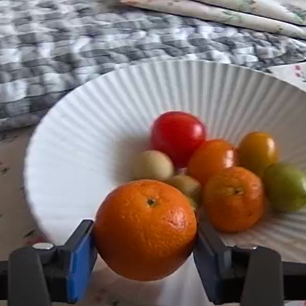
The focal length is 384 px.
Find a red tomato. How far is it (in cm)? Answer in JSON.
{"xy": [178, 132], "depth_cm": 25.4}
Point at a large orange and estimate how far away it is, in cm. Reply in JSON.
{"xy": [146, 231], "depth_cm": 12.9}
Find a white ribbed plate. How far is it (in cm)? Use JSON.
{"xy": [100, 123], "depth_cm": 27.3}
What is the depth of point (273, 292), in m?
0.076
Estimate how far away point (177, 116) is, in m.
0.259
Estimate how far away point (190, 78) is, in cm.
30.9
